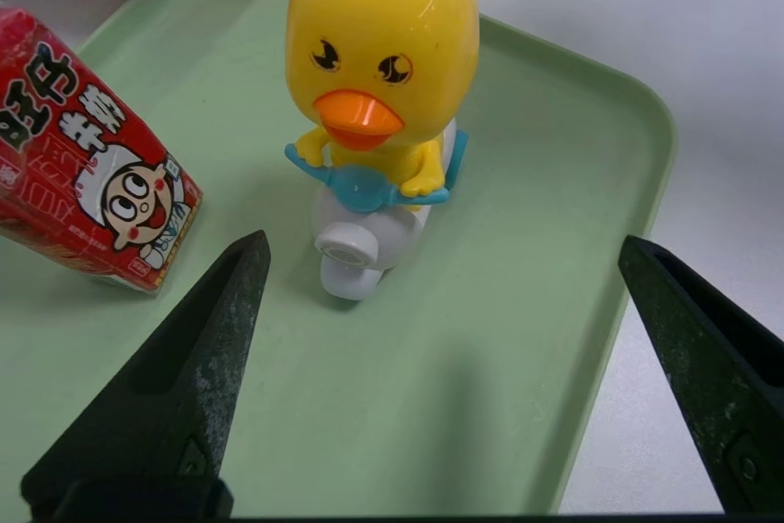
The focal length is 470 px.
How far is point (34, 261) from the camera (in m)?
0.191
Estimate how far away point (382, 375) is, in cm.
18.1
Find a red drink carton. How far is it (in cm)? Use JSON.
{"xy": [66, 153], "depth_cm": 13.8}
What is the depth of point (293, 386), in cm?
17.8
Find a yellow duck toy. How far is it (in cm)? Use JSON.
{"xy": [380, 109], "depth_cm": 11.4}
